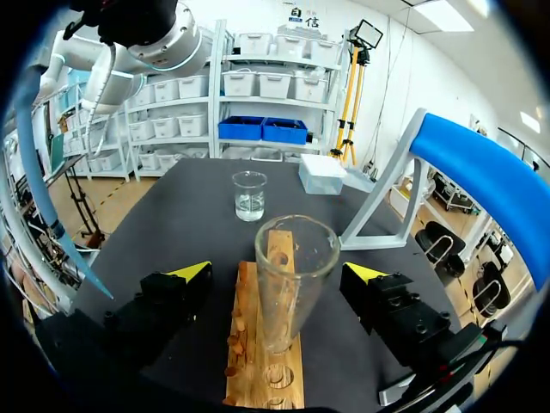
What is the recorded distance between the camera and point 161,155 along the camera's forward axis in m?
1.730

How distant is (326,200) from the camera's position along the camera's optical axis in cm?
45.0

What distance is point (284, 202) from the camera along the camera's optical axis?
0.429 metres

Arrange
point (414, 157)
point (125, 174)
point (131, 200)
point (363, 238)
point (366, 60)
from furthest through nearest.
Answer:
point (125, 174)
point (131, 200)
point (366, 60)
point (363, 238)
point (414, 157)

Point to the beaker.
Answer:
(251, 194)

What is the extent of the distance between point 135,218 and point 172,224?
0.108 meters

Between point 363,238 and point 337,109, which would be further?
point 337,109

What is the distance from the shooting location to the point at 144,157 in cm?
174.2

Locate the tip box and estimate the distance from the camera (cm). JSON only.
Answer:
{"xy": [323, 177], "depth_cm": 44.5}

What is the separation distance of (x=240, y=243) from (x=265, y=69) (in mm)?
2010

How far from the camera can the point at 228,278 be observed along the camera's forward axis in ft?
0.808

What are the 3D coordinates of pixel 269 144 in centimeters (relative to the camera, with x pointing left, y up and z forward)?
(8.9, 53.9, 166.1)

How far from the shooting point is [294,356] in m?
0.131

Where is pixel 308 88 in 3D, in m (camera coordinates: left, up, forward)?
(-0.258, 0.994, 1.365)

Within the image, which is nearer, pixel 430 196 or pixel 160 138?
pixel 160 138

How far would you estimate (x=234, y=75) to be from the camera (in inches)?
49.30

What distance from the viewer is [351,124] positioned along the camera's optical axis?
5.474ft

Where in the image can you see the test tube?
[295, 276]

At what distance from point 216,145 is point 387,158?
7.757 ft

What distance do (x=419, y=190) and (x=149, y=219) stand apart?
538mm
